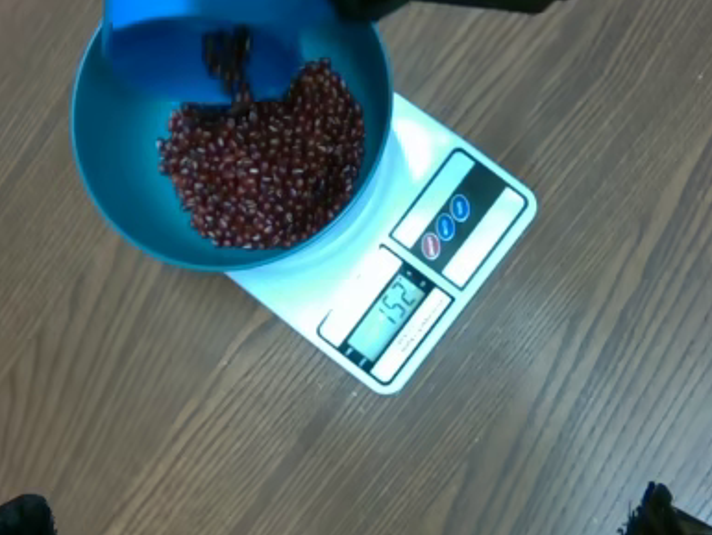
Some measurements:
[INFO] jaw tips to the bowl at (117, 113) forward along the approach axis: 0.280 m
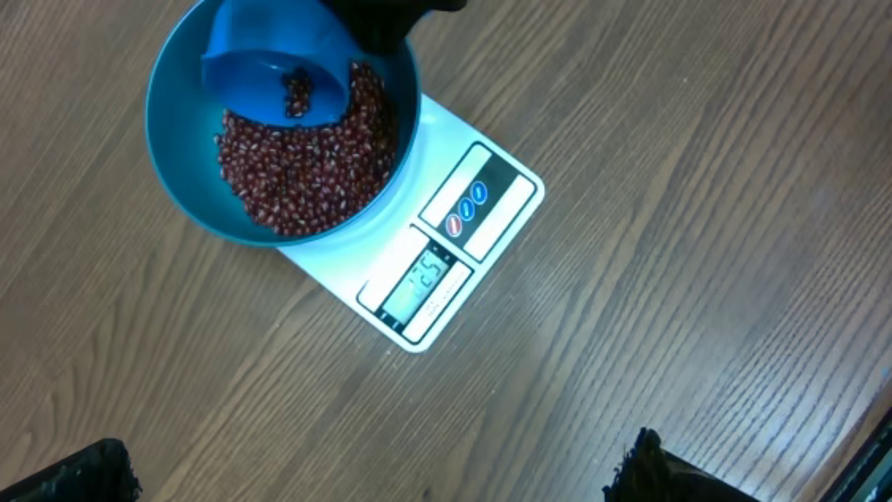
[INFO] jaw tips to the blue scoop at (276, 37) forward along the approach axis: 0.224 m
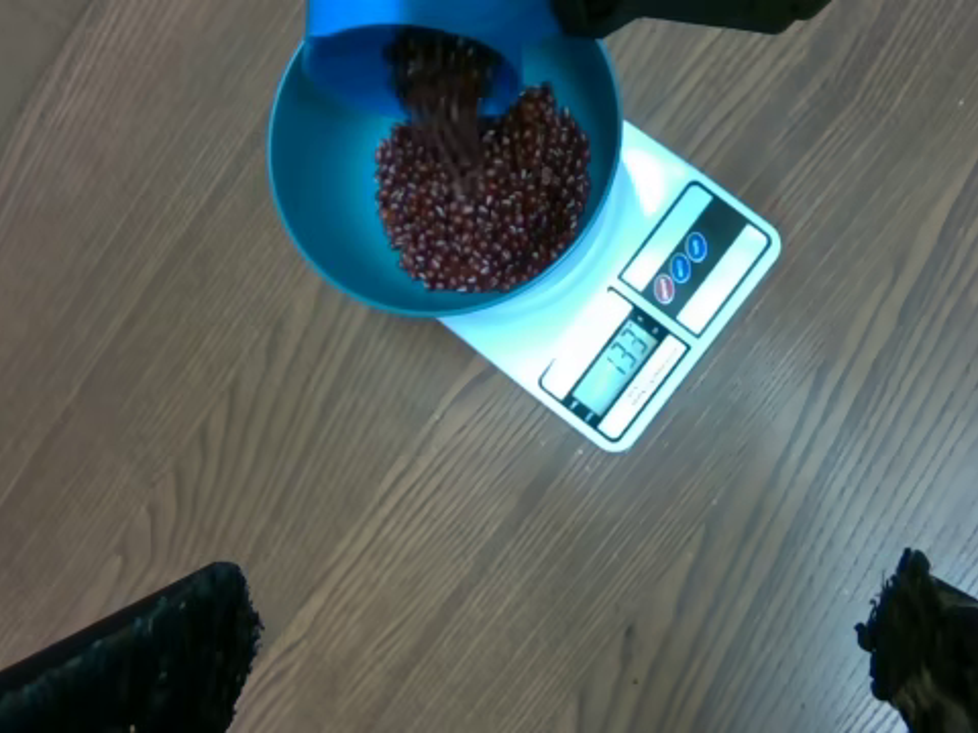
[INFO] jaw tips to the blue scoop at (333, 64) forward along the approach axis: 0.216 m
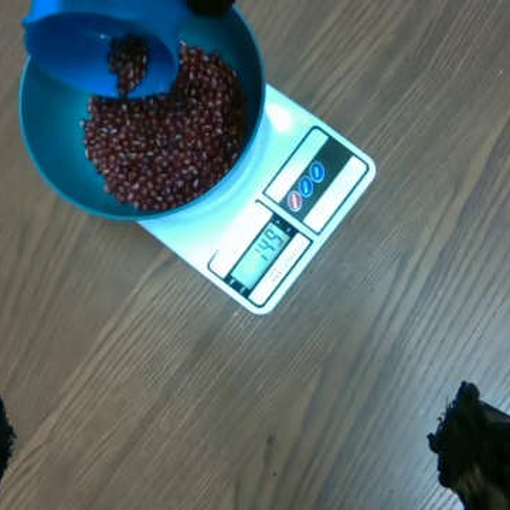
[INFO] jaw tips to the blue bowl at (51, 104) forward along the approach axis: 0.276 m
